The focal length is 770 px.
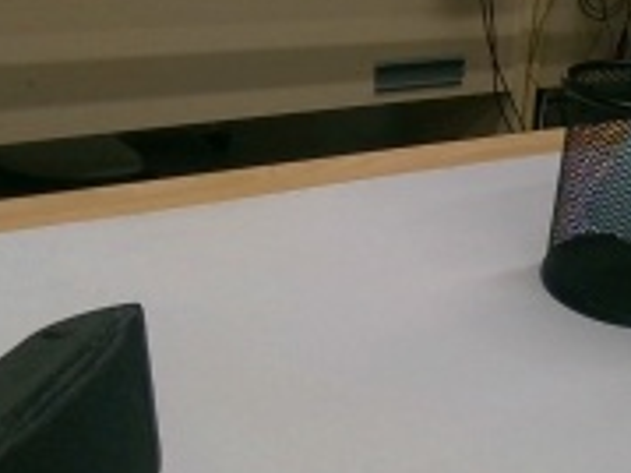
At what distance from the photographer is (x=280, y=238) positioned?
40.3 centimetres

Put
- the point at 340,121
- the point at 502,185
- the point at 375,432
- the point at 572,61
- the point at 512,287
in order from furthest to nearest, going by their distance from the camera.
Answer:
1. the point at 340,121
2. the point at 572,61
3. the point at 502,185
4. the point at 512,287
5. the point at 375,432

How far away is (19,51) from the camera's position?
53.27 inches

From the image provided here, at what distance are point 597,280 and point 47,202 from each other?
1.106ft

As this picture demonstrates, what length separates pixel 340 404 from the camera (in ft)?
0.917

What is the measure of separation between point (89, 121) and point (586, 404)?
1.301 m

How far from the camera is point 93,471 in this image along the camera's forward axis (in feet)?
0.266

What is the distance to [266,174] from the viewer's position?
1.710ft

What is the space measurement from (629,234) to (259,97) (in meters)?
1.276

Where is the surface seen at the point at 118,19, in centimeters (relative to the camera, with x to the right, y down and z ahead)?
(-32.6, -36.5, 138.3)

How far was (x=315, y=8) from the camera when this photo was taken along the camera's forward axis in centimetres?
149.3

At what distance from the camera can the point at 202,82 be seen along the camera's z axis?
1.485 m

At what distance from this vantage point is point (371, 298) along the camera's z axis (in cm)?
34.7

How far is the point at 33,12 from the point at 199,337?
1.159m

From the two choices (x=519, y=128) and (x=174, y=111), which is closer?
(x=174, y=111)

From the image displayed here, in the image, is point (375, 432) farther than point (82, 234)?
No

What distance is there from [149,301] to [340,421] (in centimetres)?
11.9

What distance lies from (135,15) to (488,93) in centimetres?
77.7

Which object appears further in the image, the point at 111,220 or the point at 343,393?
the point at 111,220

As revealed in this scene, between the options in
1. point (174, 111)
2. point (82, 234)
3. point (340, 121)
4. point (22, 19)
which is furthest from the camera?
point (340, 121)

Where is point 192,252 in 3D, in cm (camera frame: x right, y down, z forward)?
(-5.9, 0.8, 39.0)

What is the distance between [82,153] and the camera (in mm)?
1910

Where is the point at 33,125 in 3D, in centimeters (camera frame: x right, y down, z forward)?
(-47.7, -18.8, 141.5)
